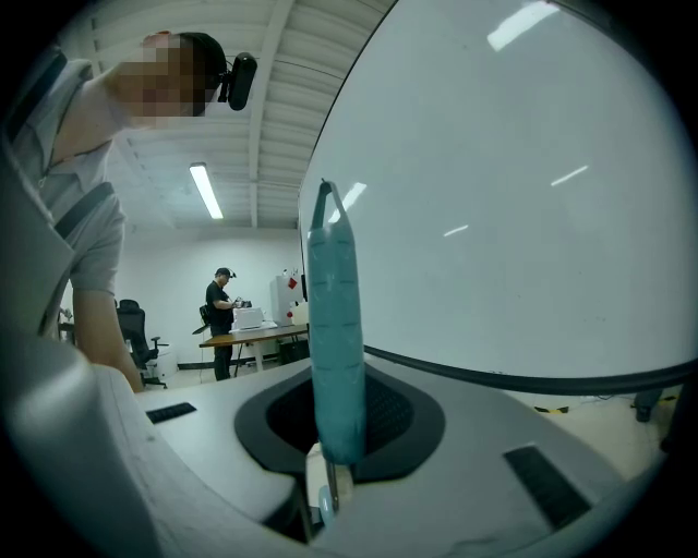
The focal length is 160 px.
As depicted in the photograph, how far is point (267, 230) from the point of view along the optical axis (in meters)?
3.23

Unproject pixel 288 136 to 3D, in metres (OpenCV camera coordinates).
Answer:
(-0.654, -1.657, 1.534)

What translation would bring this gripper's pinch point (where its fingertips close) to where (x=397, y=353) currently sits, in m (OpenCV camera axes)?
(0.113, 0.099, 0.191)

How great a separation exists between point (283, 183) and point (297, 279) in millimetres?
1593

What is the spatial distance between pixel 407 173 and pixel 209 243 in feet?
12.10

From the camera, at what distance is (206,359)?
88.02 inches

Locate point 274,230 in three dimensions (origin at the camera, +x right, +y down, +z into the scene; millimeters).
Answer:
(-1489, -991, 3293)

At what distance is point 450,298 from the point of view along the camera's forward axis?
7.82 inches

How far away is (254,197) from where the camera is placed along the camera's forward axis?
7.466ft

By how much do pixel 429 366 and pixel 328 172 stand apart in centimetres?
63.4

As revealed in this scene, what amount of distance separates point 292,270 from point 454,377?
3.32m

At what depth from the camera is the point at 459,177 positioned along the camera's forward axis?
165mm

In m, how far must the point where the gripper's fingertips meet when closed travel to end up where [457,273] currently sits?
0.18

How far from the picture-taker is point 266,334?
139.1 cm

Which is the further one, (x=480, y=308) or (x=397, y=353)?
(x=397, y=353)

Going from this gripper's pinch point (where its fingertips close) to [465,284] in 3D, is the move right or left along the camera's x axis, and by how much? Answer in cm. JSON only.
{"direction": "right", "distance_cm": 16.0}

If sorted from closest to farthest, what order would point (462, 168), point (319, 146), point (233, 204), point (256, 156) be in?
point (462, 168)
point (319, 146)
point (256, 156)
point (233, 204)

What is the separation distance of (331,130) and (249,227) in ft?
10.71

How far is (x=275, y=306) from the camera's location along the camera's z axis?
2668 mm

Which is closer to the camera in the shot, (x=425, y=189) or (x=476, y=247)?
(x=476, y=247)

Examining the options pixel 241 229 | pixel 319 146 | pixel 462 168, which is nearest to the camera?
pixel 462 168

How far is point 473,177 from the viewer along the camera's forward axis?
0.15m

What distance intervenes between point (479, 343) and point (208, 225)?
4.02m

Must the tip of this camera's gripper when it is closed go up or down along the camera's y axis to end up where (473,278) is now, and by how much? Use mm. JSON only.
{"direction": "up", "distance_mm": 51}

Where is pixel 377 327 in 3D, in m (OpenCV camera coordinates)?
(0.076, 0.114, 0.353)

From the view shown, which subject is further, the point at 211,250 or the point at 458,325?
the point at 211,250

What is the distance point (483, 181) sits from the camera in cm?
14.0
